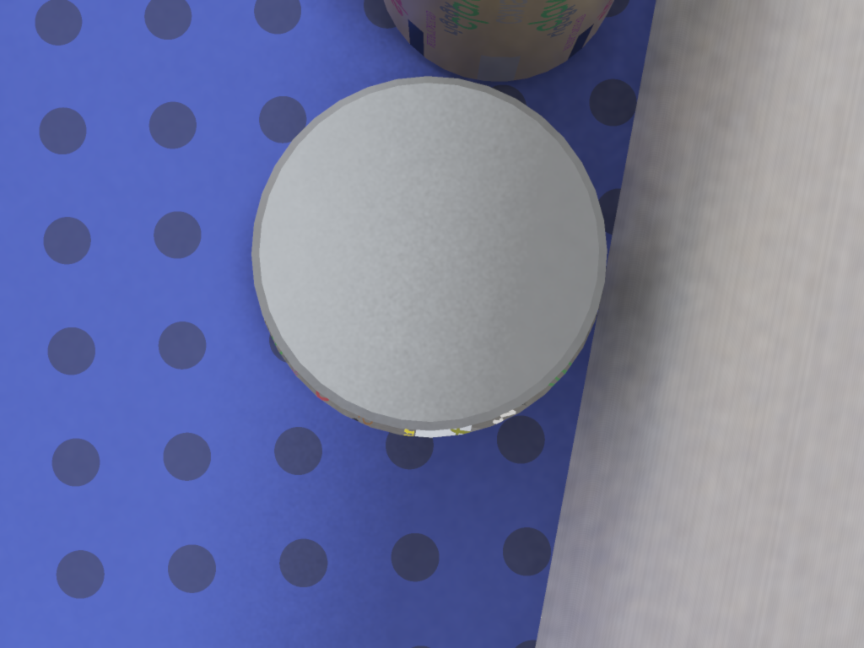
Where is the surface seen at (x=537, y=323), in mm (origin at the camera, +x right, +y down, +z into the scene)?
(21, 0, 175)

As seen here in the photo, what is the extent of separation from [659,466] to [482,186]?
0.066m

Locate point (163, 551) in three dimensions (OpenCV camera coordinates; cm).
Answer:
(-8.4, 7.1, 26.9)

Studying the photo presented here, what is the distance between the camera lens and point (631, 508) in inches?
7.34

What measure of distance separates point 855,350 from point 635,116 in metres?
0.184

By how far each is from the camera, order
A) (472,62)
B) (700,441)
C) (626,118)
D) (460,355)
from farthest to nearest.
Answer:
(626,118), (472,62), (460,355), (700,441)

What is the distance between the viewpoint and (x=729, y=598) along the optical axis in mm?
124

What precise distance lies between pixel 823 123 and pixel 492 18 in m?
0.113

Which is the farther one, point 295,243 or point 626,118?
point 626,118

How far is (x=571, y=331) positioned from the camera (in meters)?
0.175

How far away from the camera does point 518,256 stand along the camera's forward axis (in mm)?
175

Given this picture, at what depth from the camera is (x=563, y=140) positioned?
6.98 inches

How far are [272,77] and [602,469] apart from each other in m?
0.158

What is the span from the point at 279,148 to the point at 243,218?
0.082ft

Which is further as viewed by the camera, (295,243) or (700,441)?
(295,243)

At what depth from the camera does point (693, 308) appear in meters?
0.169

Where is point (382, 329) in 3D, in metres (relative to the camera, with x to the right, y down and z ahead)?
(-0.010, 0.001, 0.175)

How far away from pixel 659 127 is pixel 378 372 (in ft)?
0.365

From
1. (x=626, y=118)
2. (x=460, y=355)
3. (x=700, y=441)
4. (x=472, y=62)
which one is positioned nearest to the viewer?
(x=700, y=441)

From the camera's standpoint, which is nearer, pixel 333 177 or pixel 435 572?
pixel 333 177

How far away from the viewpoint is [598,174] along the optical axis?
272 mm

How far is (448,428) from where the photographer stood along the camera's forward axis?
0.176 metres

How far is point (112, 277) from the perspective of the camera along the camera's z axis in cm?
27.2
